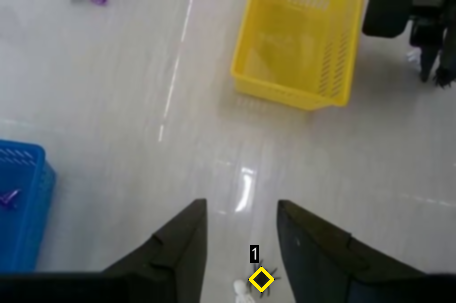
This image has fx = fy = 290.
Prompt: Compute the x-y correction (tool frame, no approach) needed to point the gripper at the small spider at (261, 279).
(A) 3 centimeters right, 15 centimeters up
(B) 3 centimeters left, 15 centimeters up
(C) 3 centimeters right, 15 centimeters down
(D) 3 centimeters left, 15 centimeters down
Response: C

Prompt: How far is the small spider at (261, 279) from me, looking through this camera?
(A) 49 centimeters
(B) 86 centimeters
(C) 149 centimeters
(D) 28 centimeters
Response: D

